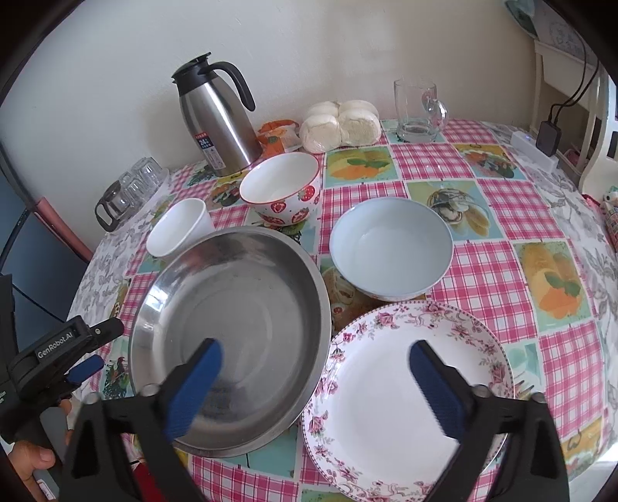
**Question:** how far away is the point at <248, 295> from the camera in this shot
Report lengths in metres.
**Answer:** about 0.244m

**Question:** How far off is the point at <371, 462> from whoever took this picture? Report lengths in metres.
**Answer:** about 0.148m

**Question:** How far does the camera sit from the point at <238, 328>? Report lengths in metres.
**Answer:** about 0.227m

**Question:** I'm wondering how far the point at <179, 253> is from the point at <371, 462>. Report lengths in metres.
**Answer:** about 0.304m

